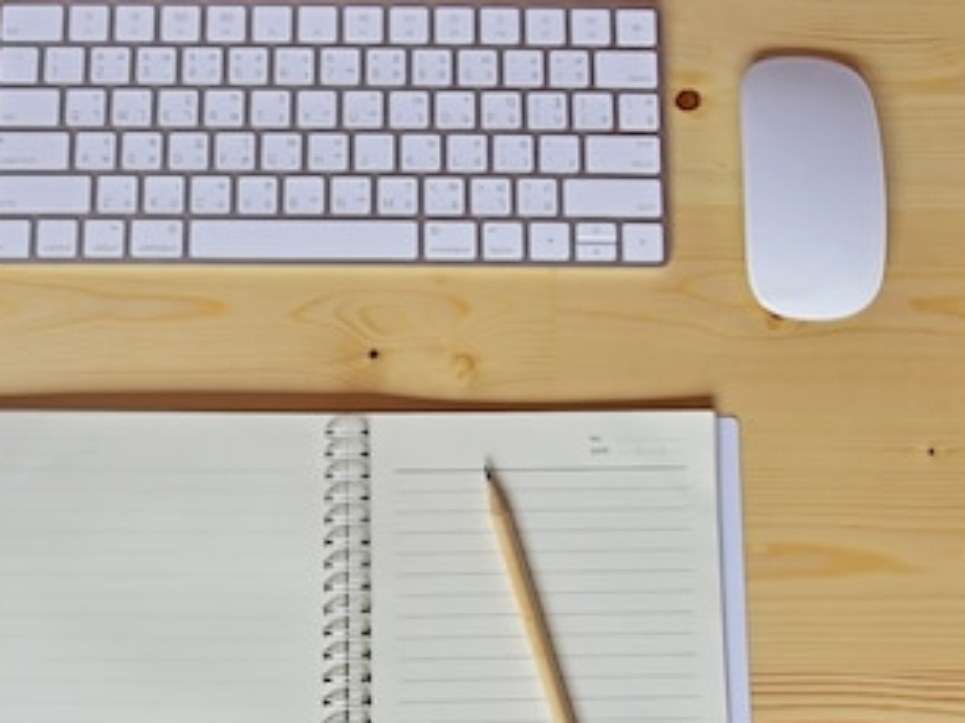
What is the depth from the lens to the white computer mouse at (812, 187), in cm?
77.9
